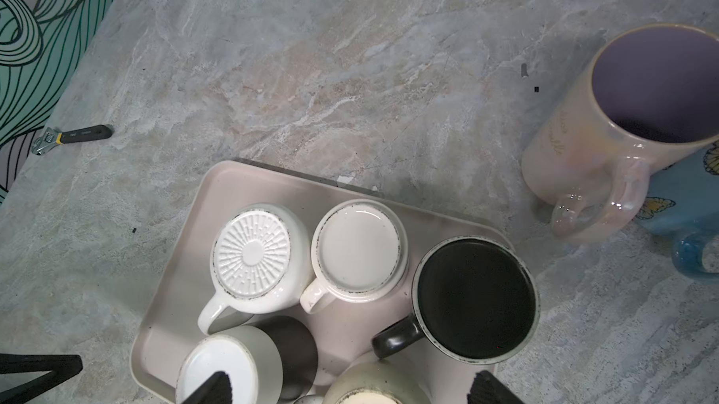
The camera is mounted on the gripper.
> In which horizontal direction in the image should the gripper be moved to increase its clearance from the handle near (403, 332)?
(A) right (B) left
B
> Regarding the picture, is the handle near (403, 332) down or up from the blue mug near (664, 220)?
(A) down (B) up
A
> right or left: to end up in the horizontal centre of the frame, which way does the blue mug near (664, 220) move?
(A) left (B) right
A
